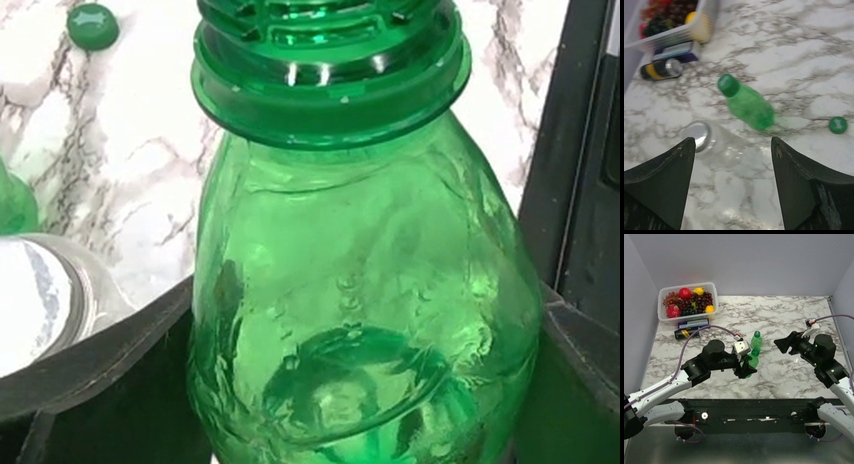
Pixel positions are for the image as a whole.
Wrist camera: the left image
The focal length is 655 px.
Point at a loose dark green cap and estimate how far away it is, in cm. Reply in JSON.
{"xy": [92, 27], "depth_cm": 41.0}
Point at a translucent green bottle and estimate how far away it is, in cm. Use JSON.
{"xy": [357, 290], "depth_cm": 8.3}
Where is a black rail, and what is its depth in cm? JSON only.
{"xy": [585, 40], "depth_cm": 48.8}
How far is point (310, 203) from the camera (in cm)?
8.1
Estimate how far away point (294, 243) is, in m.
0.082
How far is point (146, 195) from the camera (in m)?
0.384
